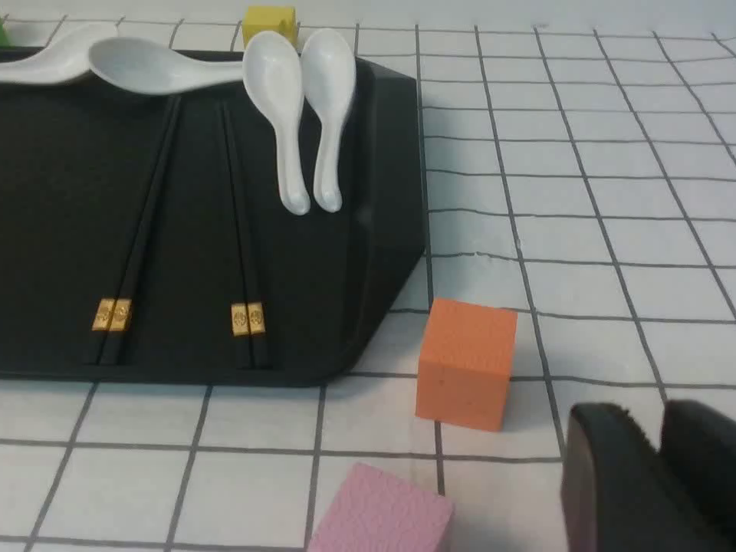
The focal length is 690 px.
Input: If I'm looking through this camera, how far away is the spot at (114, 211) (cm)? A rough figure will do. Spell it out.
Output: thirty-six centimetres
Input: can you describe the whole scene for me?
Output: a black tray sits on a white surface marked with a dark grid, holding black chopsticks with gold bands and some white spoons. a few coloured blocks are scattered around the tray, including orange, pink and yellow ones. part of a dark gripper shows in the lower right corner.
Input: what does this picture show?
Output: it shows a black tray with white spoons and black chopsticks on a white gridded surface, with coloured blocks around it.
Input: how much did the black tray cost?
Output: i can't tell its price from the photo.
Input: Camera-to-orange cube at (466, 363) range (cm)? A rough figure will do. Spell it out.
Output: twenty-five centimetres
